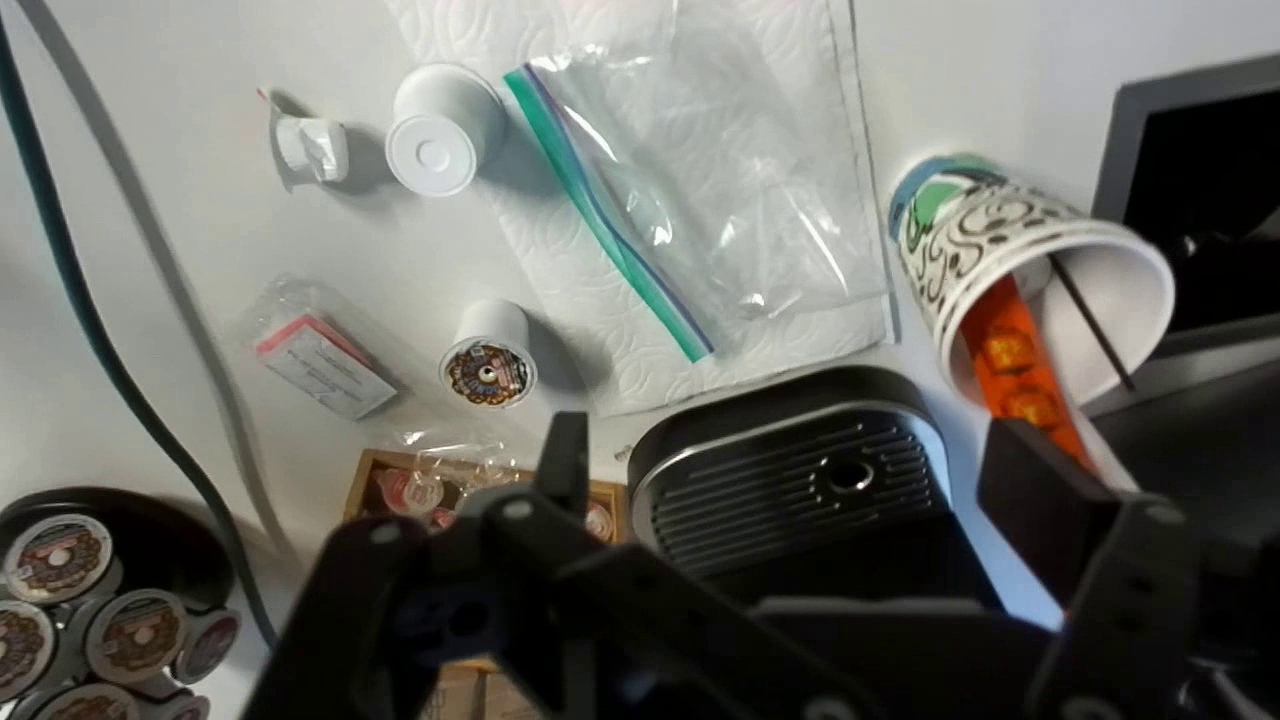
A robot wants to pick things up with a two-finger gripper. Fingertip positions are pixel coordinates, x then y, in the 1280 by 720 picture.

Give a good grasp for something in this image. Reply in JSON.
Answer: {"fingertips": [[491, 230], [634, 141]]}

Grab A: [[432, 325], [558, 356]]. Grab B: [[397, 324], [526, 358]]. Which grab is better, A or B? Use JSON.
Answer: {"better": "A", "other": "finger_hits_object"}

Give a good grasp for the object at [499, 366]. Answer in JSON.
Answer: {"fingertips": [[430, 330], [558, 359]]}

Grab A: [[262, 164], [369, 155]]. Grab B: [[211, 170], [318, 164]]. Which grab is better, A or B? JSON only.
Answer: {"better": "A", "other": "finger_hits_object"}

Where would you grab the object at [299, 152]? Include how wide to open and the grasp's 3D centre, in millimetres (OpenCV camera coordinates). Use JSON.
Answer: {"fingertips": [[262, 148], [363, 145]], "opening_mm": 48, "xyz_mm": [-158, -103, 349]}

